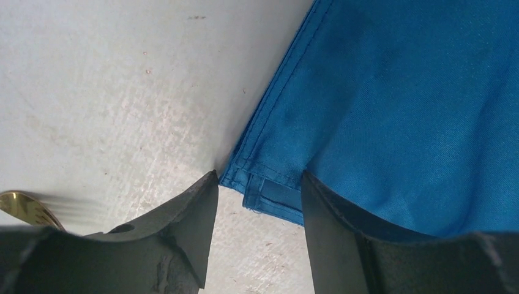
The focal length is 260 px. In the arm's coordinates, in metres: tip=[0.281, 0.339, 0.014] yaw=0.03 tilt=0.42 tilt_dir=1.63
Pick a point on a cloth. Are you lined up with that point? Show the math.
Cloth: at (386, 113)
Going straight down, the gripper lands at: (258, 177)
Gap right in the picture ≈ 0.064 m
Gap up in the picture ≈ 0.037 m
Picture right, in the arm's axes = (cos(yaw), sin(yaw)) = (cos(0.03), sin(0.03)) = (1.000, 0.030)
Picture up, in the arm's axes = (-sin(yaw), cos(yaw)) = (-0.030, 1.000)
Move = gap right × picture right + gap up × picture up = 0.064 × (1.000, 0.030) + 0.037 × (-0.030, 1.000) = (0.063, 0.039) m
Goal = tip + move = (0.281, 0.339) + (0.063, 0.039) = (0.344, 0.378) m
Length of the move = √(0.063² + 0.039²) = 0.074 m
Lined up (within 0.02 m)? 0.074 ≥ 0.02, so no
